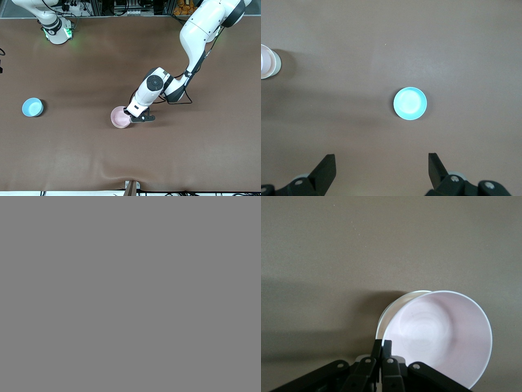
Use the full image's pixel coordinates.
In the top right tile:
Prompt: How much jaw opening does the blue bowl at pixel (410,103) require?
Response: 12 centimeters

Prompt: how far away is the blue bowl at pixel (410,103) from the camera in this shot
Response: 61 centimeters

